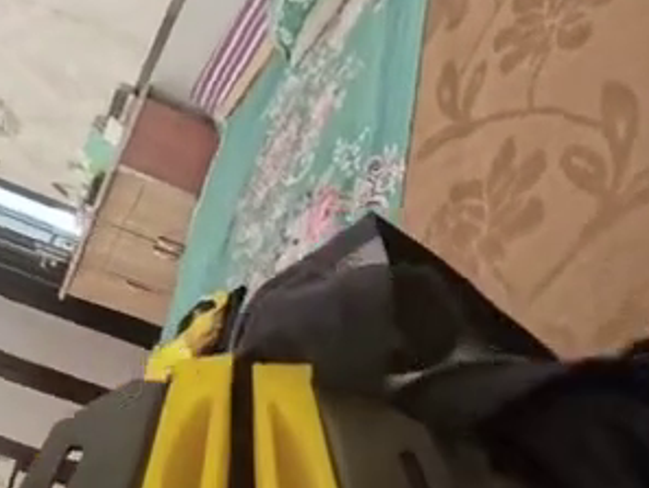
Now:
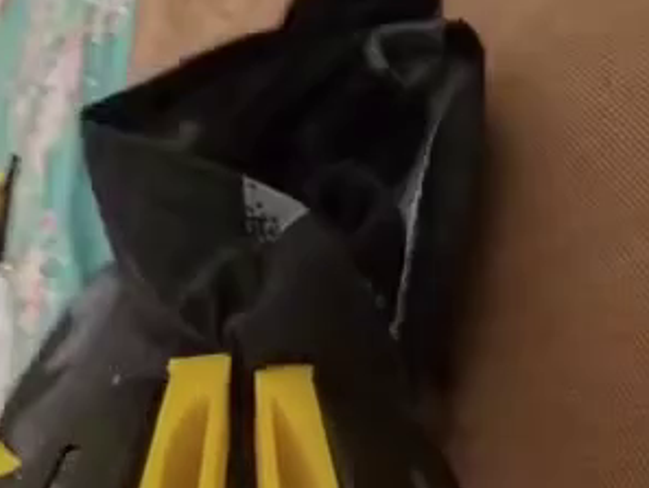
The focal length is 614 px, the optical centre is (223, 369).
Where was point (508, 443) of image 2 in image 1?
out of view
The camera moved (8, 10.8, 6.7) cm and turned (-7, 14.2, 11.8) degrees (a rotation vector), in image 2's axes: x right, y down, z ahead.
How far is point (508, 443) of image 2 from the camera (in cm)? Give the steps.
In image 1: out of view, so can't triangulate
Depth ≈ 19.9 cm
